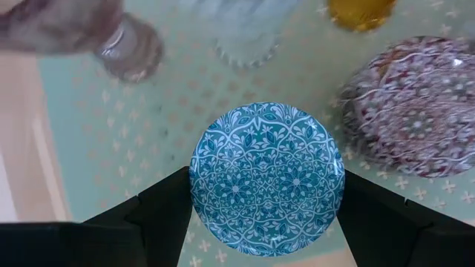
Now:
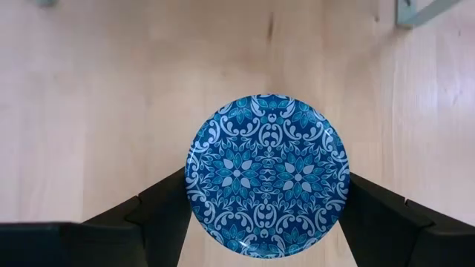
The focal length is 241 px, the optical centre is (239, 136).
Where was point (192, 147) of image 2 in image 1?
moved
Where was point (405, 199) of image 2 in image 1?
on the gripper
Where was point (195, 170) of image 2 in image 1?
moved
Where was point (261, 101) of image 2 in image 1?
moved
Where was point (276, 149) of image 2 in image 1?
moved
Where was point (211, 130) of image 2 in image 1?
moved
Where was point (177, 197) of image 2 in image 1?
on the gripper
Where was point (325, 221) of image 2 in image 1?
moved
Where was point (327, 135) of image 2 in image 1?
moved
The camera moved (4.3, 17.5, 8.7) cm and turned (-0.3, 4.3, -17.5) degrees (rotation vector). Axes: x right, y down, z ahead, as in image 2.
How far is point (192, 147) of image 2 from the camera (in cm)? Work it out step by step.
In image 1: it moved, so can't triangulate
Depth: about 9.0 cm
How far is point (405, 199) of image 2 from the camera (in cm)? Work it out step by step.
In image 1: it moves with the camera, so can't triangulate
Depth: about 7.4 cm
